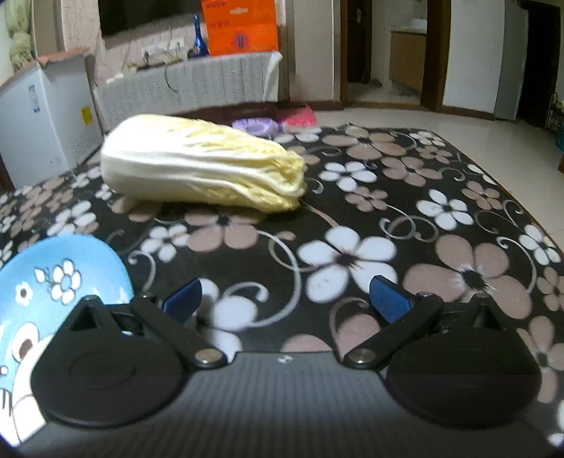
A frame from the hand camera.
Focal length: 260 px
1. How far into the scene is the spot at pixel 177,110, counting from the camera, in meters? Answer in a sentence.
The spot at pixel 177,110 has a depth from the camera of 1.440 m.
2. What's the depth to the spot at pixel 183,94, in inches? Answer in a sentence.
Relative to the camera, the spot at pixel 183,94 sits at a depth of 54.3 in.
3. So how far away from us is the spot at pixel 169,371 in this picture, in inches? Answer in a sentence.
The z-distance from the camera to the spot at pixel 169,371 is 1.8 in.
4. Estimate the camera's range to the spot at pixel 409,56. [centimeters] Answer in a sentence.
The spot at pixel 409,56 is at a depth of 232.9 cm.
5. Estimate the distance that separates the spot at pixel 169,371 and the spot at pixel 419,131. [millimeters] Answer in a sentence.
The segment joining the spot at pixel 169,371 and the spot at pixel 419,131 has a length of 401 mm.
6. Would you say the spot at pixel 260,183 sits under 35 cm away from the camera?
Yep.
